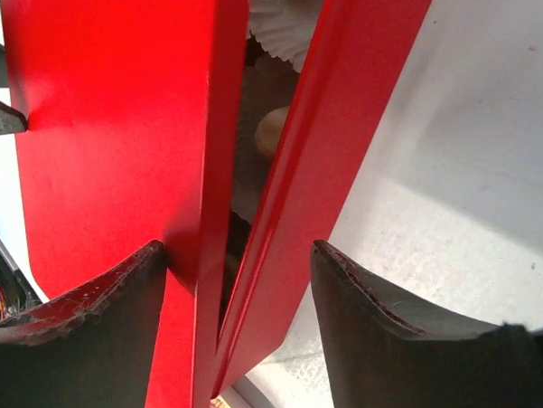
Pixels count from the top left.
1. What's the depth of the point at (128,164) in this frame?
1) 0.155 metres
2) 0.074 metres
1
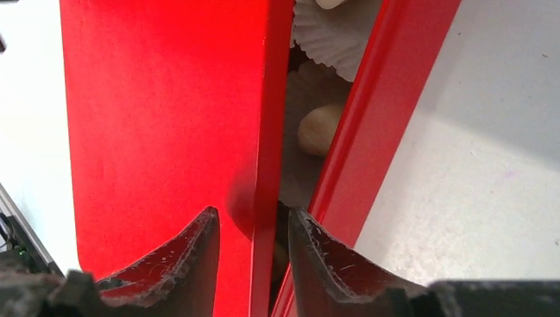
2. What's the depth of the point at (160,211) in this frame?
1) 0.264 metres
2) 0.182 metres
2
